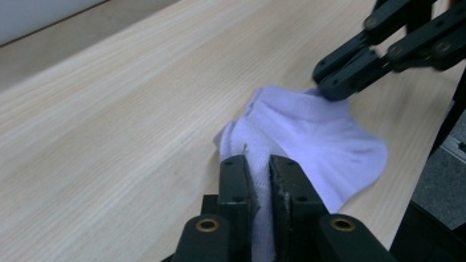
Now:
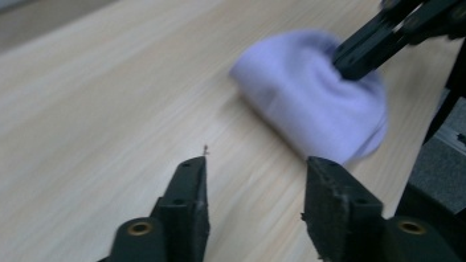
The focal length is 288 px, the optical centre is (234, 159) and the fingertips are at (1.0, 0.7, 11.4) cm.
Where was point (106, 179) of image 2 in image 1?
[117, 211]
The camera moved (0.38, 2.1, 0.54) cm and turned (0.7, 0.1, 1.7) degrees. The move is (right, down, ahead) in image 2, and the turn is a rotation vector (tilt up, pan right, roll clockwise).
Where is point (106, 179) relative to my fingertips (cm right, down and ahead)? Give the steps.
Match in image 1: (117, 211)
Lens distortion: small
With the camera's turn undone = (117, 211) rotated by (-0.7, -0.1, -1.7) degrees = (118, 218)
Disparity in y = 218 − 179 = 39 px
Pixels from centre = 218 − 159 = 59 px
Depth = (focal length × move down − pixels from centre × move ahead) / disparity = (288 × 2.1 − 59 × 0.54) / 39 = (604.8 − 31.86) / 39 = 572.94 / 39 = 14.7 cm
Right of the camera = (x − centre x) × depth / focal length = (106 − 234) × 14.7 / 288 = -6.5 cm
Down from the camera = (y − centre y) × depth / focal length = (179 − 159) × 14.7 / 288 = 1.0 cm
Offset = (right, down, depth) − fingertips = (-6.5, 1.0, 14.7) − (1.0, 0.7, 11.4) = (-7.5, 0.3, 3.3) cm
If I closed now, would that point be between the fingertips? no
